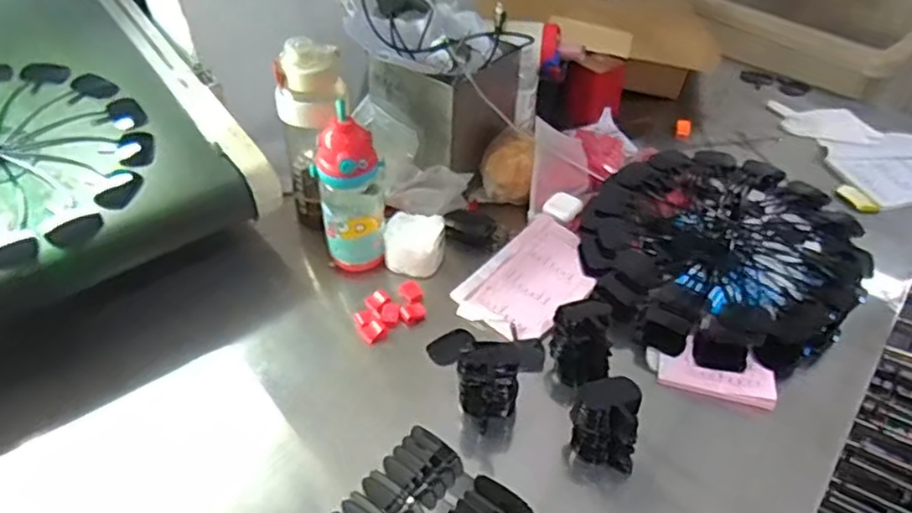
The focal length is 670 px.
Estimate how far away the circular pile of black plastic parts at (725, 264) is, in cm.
86.0
